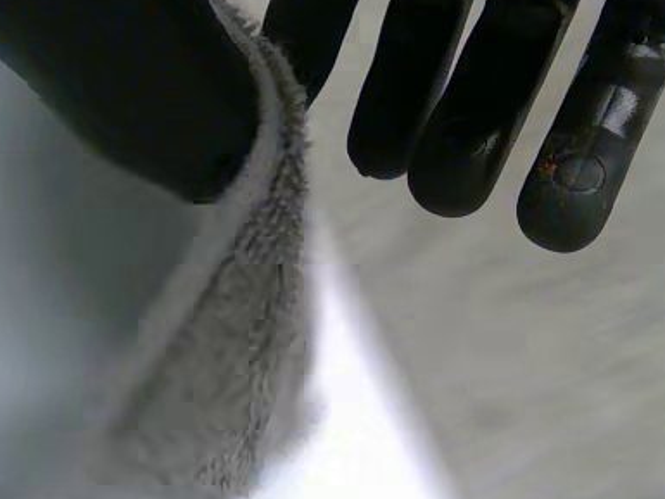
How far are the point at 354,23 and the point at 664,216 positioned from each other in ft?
1.14

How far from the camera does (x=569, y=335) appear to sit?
1.842 feet

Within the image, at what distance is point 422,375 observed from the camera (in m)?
0.62

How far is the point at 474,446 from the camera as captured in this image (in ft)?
1.96

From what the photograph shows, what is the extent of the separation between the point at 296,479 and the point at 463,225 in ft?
0.88

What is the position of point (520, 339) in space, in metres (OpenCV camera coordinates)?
(0.162, 0.077, 0.581)

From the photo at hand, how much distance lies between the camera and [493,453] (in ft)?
1.93

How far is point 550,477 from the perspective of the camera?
563 millimetres

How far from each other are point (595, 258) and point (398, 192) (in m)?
0.19

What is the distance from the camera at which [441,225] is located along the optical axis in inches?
24.52

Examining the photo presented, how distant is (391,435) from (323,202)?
0.23 m

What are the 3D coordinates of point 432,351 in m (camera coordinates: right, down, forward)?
(0.091, 0.092, 0.620)

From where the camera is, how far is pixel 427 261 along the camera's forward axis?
2.060 ft

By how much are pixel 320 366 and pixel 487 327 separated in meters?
0.15

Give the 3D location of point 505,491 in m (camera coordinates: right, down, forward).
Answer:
(0.148, 0.206, 0.581)

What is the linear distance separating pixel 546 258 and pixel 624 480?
18.7 centimetres

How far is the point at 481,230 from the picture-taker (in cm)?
60.4

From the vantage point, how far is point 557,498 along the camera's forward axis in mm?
560
